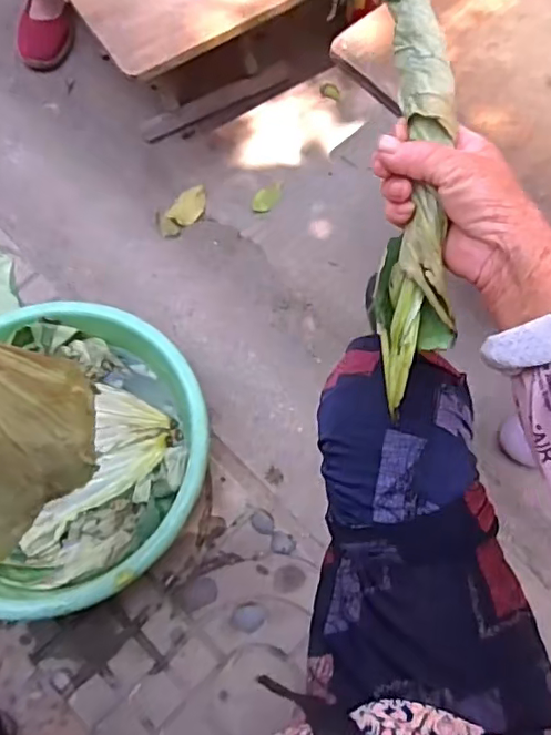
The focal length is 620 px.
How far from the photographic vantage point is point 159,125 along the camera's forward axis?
1.080 metres

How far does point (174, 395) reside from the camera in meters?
0.775

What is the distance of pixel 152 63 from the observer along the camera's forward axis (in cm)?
79.4

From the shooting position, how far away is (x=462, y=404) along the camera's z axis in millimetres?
481

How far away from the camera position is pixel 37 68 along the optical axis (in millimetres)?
1146

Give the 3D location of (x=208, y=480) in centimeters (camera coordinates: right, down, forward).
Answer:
(-8.4, 14.4, 81.6)

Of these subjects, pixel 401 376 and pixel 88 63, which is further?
pixel 88 63

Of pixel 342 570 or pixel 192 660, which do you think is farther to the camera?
pixel 192 660

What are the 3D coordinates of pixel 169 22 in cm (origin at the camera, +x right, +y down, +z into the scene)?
(-13.9, -45.2, 81.1)

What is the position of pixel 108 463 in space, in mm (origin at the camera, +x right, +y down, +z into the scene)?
(-198, 114, 768)

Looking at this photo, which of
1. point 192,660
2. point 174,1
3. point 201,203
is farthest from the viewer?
point 201,203

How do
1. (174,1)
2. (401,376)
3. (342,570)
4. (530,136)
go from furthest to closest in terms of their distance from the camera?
1. (174,1)
2. (530,136)
3. (342,570)
4. (401,376)

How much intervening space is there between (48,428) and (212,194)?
0.646 m

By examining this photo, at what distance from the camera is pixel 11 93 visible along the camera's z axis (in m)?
1.099

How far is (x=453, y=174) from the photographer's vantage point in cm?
36.0

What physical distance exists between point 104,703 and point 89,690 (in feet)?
0.076

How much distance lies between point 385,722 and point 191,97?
99.5 cm

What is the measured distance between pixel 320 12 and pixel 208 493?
0.848m

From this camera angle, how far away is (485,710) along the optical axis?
0.399 m

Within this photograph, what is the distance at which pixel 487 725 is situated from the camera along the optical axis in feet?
1.299

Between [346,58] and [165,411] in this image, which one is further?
[165,411]

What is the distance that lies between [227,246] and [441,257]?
658mm

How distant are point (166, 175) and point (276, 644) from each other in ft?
2.414
